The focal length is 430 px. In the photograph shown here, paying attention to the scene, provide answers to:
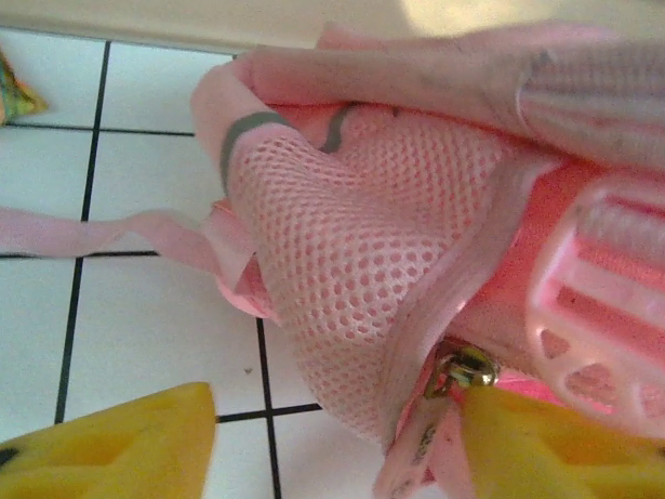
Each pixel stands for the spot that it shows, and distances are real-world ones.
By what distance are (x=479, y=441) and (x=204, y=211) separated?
0.774 ft

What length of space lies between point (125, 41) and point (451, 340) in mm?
375

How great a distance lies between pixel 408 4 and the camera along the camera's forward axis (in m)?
0.40

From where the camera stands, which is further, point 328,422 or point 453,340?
point 328,422

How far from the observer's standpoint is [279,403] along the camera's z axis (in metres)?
0.23

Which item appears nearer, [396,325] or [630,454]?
[630,454]

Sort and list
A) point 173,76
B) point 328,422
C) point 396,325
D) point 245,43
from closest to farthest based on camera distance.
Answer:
point 396,325, point 328,422, point 173,76, point 245,43

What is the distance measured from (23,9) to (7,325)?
269 millimetres

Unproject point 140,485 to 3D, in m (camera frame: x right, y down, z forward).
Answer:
(-0.025, 0.031, 0.056)

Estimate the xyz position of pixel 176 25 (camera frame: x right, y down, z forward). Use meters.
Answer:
(-0.136, -0.195, 0.369)

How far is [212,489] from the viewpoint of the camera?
0.20m

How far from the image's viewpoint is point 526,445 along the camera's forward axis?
0.07 meters

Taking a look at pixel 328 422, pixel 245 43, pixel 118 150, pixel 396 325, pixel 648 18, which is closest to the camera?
pixel 396 325

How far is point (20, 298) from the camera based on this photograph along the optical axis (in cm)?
22.5

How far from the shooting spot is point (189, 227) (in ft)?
0.89

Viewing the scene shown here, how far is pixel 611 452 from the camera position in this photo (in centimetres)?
6.8

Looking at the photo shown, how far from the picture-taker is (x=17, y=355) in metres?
0.21

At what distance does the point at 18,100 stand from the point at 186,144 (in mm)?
104

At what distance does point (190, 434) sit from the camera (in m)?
0.08

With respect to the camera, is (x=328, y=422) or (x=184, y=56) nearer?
(x=328, y=422)

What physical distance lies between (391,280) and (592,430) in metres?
0.04

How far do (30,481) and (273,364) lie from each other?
189 millimetres

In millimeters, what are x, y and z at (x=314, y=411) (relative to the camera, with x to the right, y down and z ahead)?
(-10, 89, 234)
